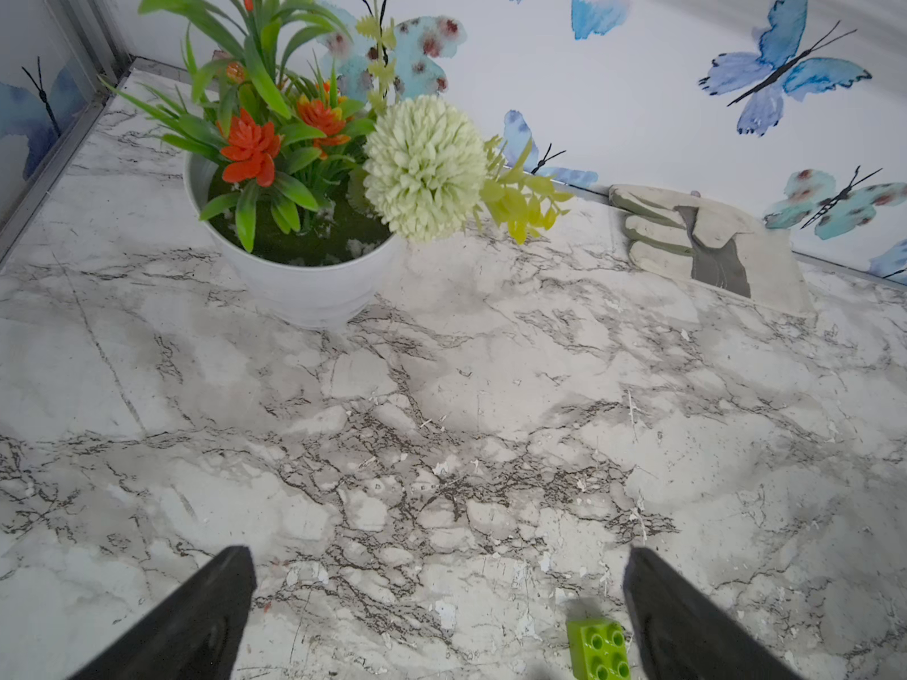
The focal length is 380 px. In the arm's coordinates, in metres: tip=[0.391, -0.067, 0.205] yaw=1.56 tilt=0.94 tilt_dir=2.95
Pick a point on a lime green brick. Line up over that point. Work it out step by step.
Lime green brick: at (595, 636)
Where the gripper would land: (366, 549)
Offset right in the picture ≈ 0.154 m
Offset up in the picture ≈ -0.049 m
Picture right, in the arm's axes = (cos(yaw), sin(yaw)) = (cos(1.56), sin(1.56)) = (0.011, 1.000)
Picture up, in the arm's axes = (-sin(yaw), cos(yaw)) = (-1.000, 0.011)
Move = offset right × picture right + offset up × picture up = 0.154 × (0.011, 1.000) + (-0.049) × (-1.000, 0.011) = (0.051, 0.153) m
Target = tip + move = (0.391, -0.067) + (0.051, 0.153) = (0.442, 0.086) m
Distance to move = √(0.051² + 0.153²) = 0.161 m
Already lined up (within 0.02 m)? 0.161 ≥ 0.02, so no
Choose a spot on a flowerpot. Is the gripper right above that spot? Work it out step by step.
Flowerpot: at (316, 296)
Where the gripper would land: (366, 549)
Offset right in the picture ≈ -0.047 m
Offset up in the picture ≈ 0.128 m
Picture right, in the arm's axes = (cos(yaw), sin(yaw)) = (cos(1.56), sin(1.56)) = (0.011, 1.000)
Picture up, in the arm's axes = (-sin(yaw), cos(yaw)) = (-1.000, 0.011)
Move = offset right × picture right + offset up × picture up = -0.047 × (0.011, 1.000) + 0.128 × (-1.000, 0.011) = (-0.129, -0.046) m
Target = tip + move = (0.391, -0.067) + (-0.129, -0.046) = (0.262, -0.113) m
Distance to move = √((-0.129)² + (-0.046)²) = 0.137 m
Lined up (within 0.02 m)? 0.137 ≥ 0.02, so no
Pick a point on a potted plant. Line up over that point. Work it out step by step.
Potted plant: at (320, 175)
Where the gripper would land: (366, 549)
Offset right in the picture ≈ -0.049 m
Offset up in the picture ≈ 0.167 m
Picture right, in the arm's axes = (cos(yaw), sin(yaw)) = (cos(1.56), sin(1.56)) = (0.011, 1.000)
Picture up, in the arm's axes = (-sin(yaw), cos(yaw)) = (-1.000, 0.011)
Move = offset right × picture right + offset up × picture up = -0.049 × (0.011, 1.000) + 0.167 × (-1.000, 0.011) = (-0.168, -0.047) m
Target = tip + move = (0.391, -0.067) + (-0.168, -0.047) = (0.223, -0.114) m
Distance to move = √((-0.168)² + (-0.047)²) = 0.174 m
Already lined up (within 0.02 m)? 0.174 ≥ 0.02, so no
